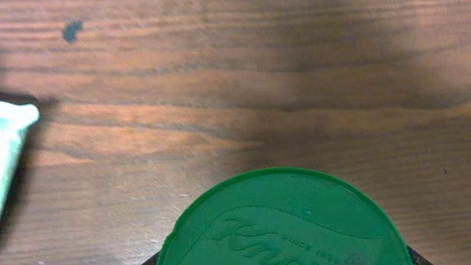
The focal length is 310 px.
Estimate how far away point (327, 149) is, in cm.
19.1
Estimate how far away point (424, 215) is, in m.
0.189
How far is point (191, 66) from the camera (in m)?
0.192
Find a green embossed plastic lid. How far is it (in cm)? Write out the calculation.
Pixel: (285, 263)
Edge pixels: (162, 252), (407, 252)
Apparent size = 407 - 162 = 245 px
Physical size ≈ 5.5 cm
Distance from the camera = focal length * physical size / apparent size = 310 * 5.5 / 245 = 7.0 cm
